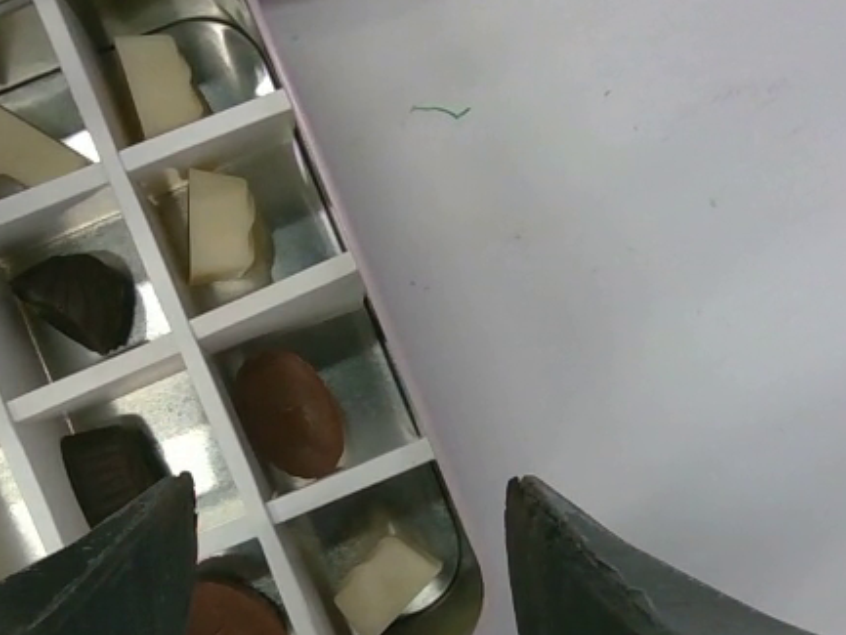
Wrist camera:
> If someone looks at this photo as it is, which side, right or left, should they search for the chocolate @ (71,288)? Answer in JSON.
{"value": "left"}
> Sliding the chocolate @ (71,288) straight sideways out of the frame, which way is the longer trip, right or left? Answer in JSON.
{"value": "right"}
